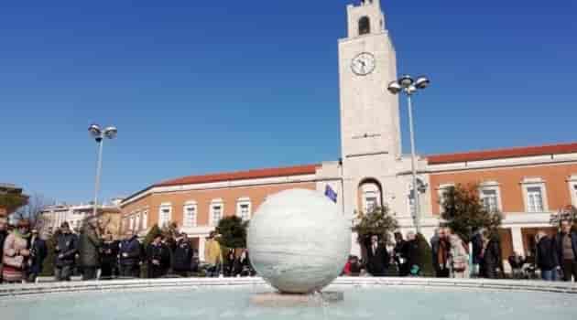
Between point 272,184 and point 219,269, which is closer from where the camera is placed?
point 219,269

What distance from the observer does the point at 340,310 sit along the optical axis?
5367mm

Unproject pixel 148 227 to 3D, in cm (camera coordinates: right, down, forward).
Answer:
(-1463, 705, 4303)

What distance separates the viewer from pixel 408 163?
110ft

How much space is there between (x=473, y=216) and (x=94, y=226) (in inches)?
921

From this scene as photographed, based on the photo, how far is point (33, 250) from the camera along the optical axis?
10078 mm

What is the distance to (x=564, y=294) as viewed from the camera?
6.38 meters

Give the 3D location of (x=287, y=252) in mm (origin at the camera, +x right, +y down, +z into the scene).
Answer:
(-19, 1280, 5656)

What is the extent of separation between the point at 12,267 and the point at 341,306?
6074 millimetres

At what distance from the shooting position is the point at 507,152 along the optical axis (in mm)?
33375

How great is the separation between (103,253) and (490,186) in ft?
94.7

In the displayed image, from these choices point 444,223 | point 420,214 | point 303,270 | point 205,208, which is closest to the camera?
point 303,270

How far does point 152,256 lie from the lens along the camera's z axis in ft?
35.2

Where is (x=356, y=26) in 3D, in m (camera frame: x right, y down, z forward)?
(6.29, -12.37, 37.88)

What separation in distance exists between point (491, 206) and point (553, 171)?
495 centimetres

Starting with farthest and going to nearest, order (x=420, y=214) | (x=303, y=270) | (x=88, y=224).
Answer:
(x=420, y=214)
(x=88, y=224)
(x=303, y=270)

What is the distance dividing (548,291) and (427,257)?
6663mm

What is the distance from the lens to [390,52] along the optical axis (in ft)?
122

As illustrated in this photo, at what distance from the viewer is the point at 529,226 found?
29.8 metres

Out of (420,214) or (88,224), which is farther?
(420,214)

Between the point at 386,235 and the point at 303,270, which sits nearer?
the point at 303,270

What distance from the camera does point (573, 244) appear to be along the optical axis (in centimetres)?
864

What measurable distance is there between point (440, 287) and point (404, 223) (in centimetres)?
2440
